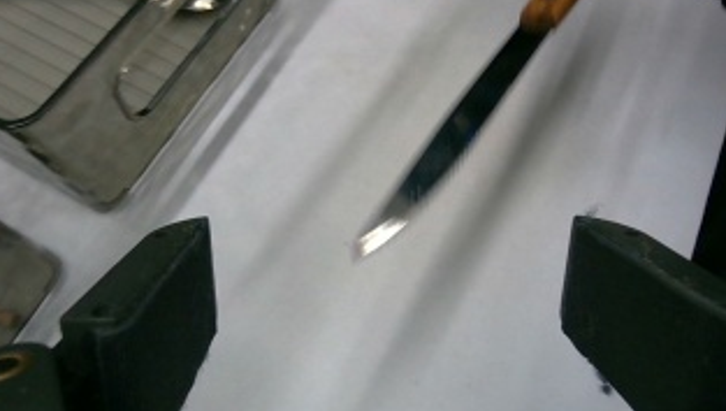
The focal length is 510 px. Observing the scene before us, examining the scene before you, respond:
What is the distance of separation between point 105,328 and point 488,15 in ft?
0.893

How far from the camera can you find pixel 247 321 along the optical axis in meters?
0.209

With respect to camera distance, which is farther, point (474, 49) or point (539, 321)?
point (474, 49)

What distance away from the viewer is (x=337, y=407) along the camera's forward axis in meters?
0.199

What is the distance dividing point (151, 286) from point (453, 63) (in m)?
0.228

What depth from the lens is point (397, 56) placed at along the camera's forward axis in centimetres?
26.7

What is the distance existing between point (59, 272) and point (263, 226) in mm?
88

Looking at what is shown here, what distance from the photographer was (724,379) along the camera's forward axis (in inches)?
2.54

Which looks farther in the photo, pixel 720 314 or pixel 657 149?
pixel 657 149

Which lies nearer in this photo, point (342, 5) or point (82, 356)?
point (82, 356)

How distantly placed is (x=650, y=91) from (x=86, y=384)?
29.4cm

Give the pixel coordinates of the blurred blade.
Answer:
(451,147)

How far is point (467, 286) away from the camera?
22.3cm

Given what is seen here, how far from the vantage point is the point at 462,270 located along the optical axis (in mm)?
226

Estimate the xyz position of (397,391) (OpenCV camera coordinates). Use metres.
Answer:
(0.014, 0.075, 0.204)

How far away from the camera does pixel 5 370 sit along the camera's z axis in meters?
0.061

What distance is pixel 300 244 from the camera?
22.4cm

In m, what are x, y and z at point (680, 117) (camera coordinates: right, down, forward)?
(0.167, -0.046, 0.268)
